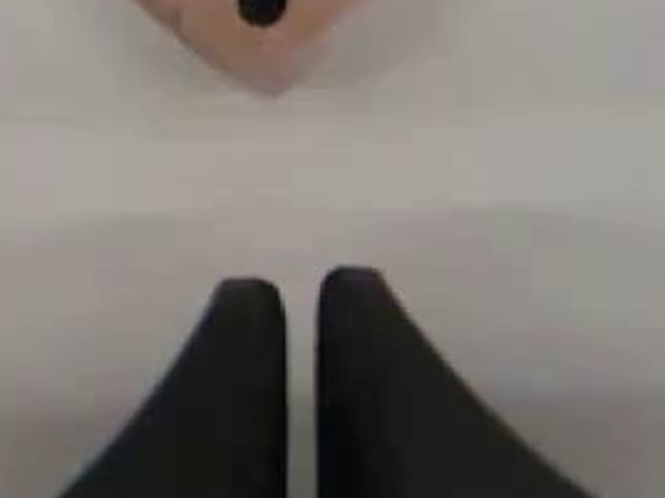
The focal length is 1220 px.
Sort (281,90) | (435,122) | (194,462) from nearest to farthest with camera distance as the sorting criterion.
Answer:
(194,462)
(281,90)
(435,122)

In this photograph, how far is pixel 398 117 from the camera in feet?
0.541

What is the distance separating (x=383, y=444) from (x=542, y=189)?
0.289 feet

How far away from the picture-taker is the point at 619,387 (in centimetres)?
17.5

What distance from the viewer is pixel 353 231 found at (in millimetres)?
169

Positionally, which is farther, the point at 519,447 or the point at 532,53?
the point at 532,53

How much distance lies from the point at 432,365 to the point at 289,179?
0.072m

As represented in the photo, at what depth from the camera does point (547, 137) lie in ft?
0.545

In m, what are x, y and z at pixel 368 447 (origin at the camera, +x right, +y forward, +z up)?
(0.002, 0.086, -0.013)

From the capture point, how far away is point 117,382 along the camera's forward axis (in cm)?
17.3

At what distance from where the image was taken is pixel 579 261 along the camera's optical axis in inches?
6.70

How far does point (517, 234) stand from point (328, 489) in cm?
6.8

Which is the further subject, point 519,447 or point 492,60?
point 492,60

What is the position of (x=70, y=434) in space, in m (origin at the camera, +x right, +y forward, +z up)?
(-0.037, 0.175, -0.026)

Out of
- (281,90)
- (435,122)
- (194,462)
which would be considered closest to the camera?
(194,462)

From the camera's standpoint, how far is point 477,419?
0.090 metres

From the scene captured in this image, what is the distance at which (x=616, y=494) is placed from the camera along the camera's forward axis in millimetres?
179

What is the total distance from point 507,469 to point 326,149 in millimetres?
88

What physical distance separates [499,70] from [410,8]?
0.048 ft

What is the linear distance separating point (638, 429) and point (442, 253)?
0.036 m

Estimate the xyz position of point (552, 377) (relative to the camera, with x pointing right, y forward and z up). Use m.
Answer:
(0.030, 0.174, -0.017)

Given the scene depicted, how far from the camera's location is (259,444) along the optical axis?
0.287 feet

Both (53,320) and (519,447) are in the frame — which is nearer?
(519,447)
